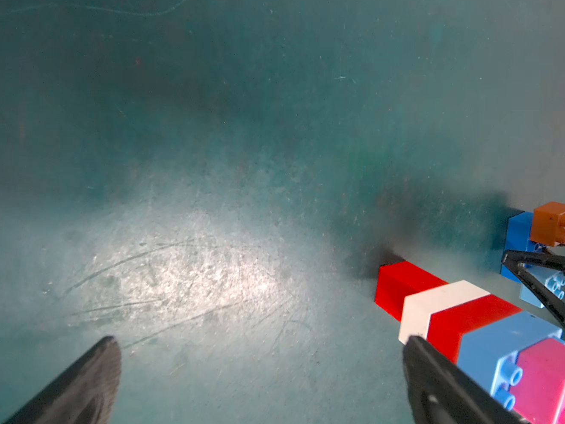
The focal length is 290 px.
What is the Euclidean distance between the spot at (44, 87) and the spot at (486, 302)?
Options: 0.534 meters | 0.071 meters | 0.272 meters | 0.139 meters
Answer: 0.272 meters
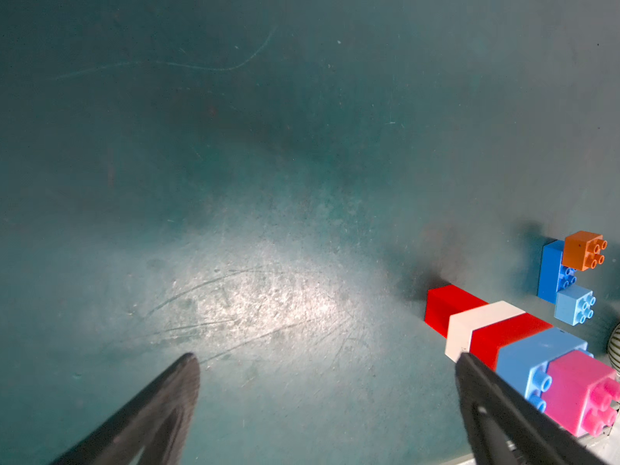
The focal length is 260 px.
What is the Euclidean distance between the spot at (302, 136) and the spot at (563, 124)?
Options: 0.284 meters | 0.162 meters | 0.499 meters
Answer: 0.284 meters
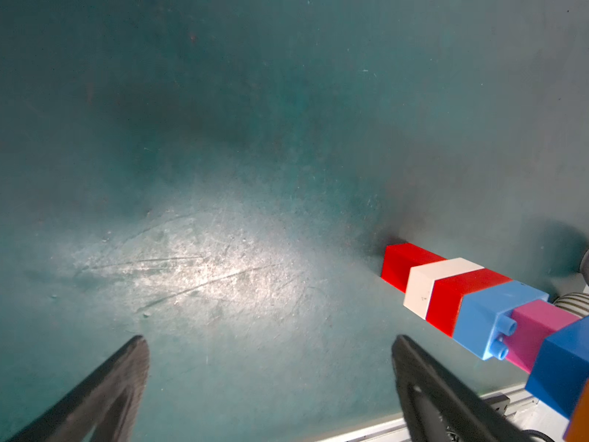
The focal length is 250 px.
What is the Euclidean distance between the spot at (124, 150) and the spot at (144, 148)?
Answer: 0.009 meters
